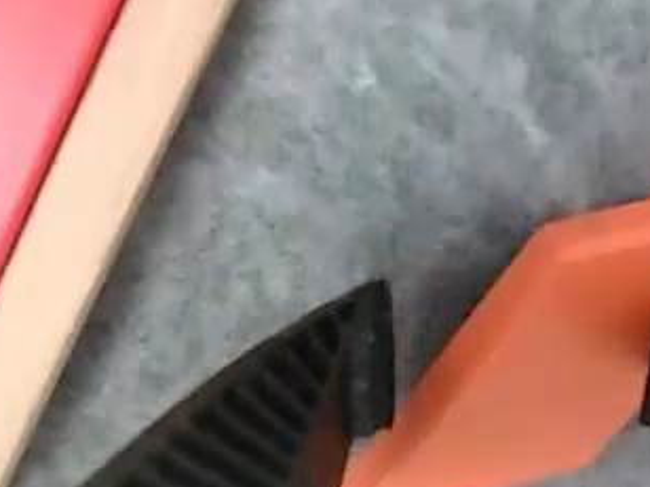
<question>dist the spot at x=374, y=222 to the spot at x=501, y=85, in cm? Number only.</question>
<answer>2.4</answer>
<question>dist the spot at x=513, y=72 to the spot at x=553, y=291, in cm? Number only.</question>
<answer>2.8</answer>
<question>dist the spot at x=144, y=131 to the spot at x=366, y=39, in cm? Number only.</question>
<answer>2.8</answer>
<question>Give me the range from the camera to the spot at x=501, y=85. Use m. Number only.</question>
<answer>0.115</answer>
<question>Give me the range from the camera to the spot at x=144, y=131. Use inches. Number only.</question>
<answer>4.4</answer>
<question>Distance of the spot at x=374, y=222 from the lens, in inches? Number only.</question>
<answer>4.8</answer>
